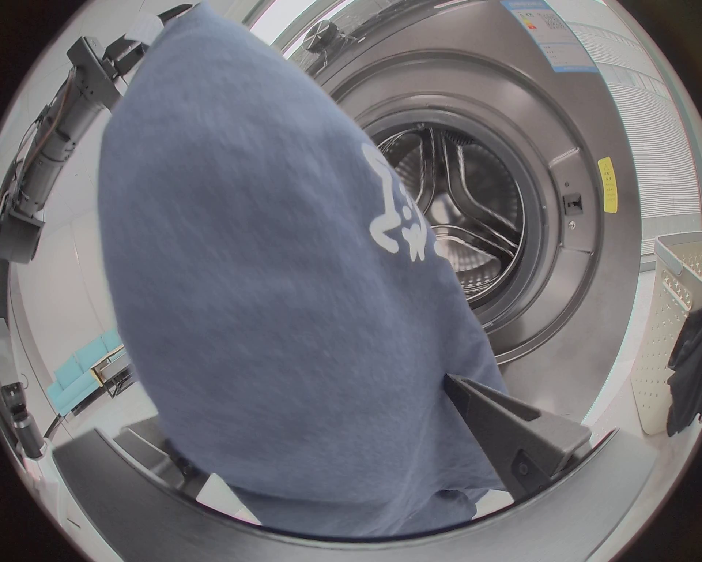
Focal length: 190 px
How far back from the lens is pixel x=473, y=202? Looks like 0.388 m.
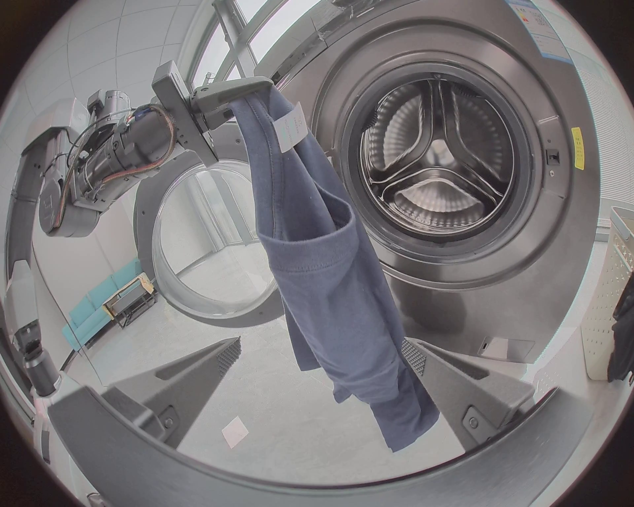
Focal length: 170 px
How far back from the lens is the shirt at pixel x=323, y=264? Looks like 0.119 m.
